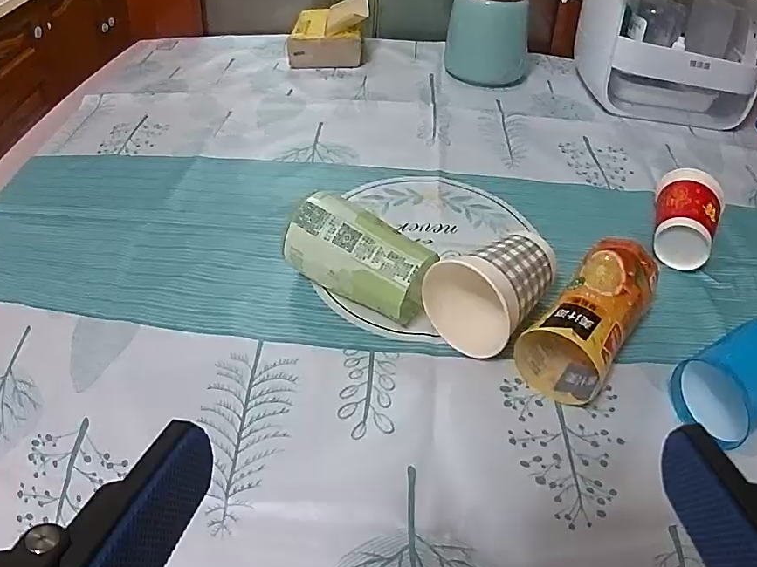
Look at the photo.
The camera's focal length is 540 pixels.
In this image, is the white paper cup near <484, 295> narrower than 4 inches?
yes
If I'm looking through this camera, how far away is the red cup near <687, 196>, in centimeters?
45.4 centimeters
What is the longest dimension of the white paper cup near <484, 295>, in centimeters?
9.5 centimeters
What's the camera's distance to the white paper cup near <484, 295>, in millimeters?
357 millimeters
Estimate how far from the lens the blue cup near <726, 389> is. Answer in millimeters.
322 millimeters
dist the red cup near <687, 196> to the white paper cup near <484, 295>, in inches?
9.3 inches
